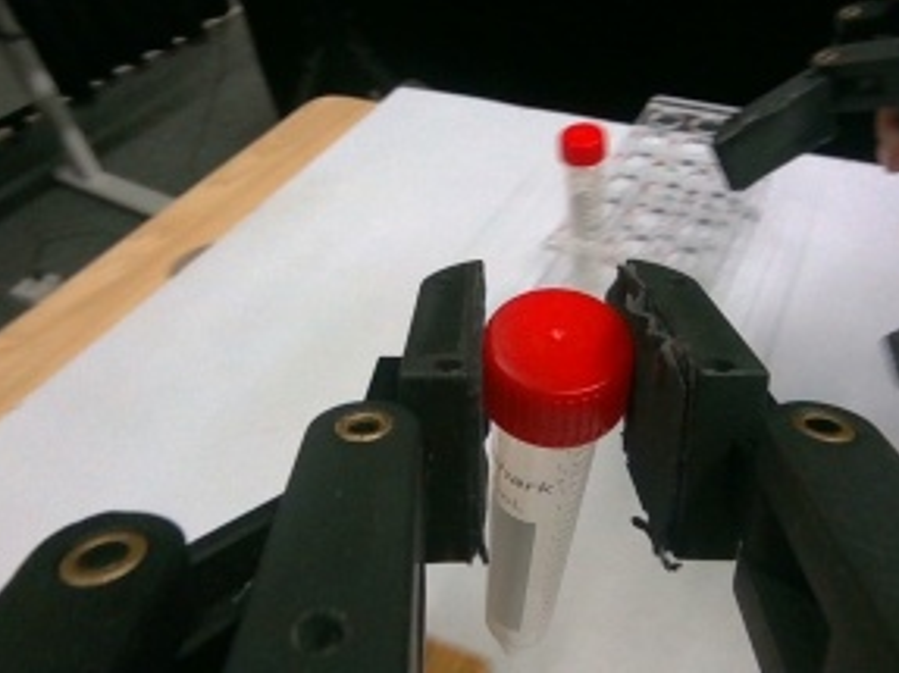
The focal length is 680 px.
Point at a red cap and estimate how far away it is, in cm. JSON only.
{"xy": [556, 336], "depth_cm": 8.6}
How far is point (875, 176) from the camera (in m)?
0.463
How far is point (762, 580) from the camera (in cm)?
7.2
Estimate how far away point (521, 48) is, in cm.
122.0
